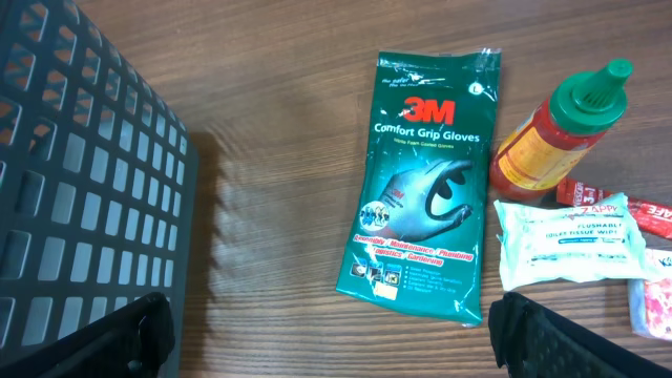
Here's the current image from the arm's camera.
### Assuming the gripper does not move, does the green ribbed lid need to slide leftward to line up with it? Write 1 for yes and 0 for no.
1

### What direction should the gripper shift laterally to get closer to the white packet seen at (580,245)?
right

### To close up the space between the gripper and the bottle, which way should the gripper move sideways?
right

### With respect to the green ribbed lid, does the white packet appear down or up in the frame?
down

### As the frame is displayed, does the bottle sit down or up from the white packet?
up

